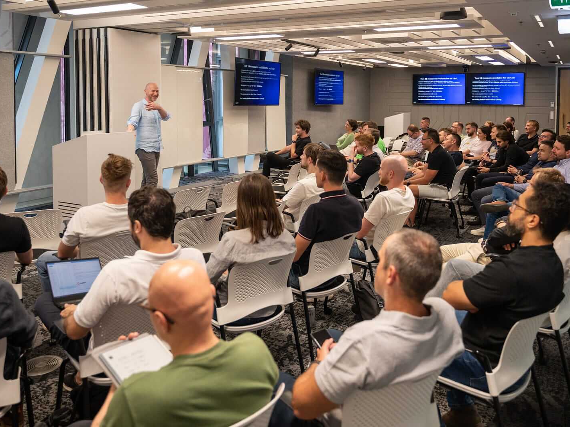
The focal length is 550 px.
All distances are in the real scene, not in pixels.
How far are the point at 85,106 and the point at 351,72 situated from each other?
485 inches

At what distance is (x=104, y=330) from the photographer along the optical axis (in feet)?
7.63

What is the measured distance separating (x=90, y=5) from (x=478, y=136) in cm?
720

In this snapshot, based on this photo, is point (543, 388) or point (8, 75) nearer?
point (543, 388)

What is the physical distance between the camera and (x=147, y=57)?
9340 mm

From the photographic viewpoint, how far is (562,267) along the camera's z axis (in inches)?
96.6

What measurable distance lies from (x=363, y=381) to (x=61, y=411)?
4.65 ft

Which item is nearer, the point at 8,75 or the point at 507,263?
the point at 507,263

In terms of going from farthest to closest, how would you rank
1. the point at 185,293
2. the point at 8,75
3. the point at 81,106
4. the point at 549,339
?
the point at 81,106, the point at 8,75, the point at 549,339, the point at 185,293

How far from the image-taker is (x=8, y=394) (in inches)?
86.6

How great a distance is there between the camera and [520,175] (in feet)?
24.6

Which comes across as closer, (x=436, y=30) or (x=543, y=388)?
(x=543, y=388)

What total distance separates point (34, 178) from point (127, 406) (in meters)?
8.16

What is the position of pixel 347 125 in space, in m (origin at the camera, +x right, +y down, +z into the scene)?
(1.20, -1.71, 10.70)

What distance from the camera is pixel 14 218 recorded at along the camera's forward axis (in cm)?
334

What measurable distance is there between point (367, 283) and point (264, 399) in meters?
1.41

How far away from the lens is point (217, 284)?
3.13 metres

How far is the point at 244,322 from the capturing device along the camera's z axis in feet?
10.2

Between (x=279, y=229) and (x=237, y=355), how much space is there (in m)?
1.66

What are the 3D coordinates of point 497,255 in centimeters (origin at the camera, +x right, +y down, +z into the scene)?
(123, 25, 319)

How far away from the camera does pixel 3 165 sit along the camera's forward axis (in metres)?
7.26

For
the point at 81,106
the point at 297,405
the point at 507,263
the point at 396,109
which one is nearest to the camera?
the point at 297,405

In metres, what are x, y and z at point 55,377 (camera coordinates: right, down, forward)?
(-1.36, 0.98, 3.29)
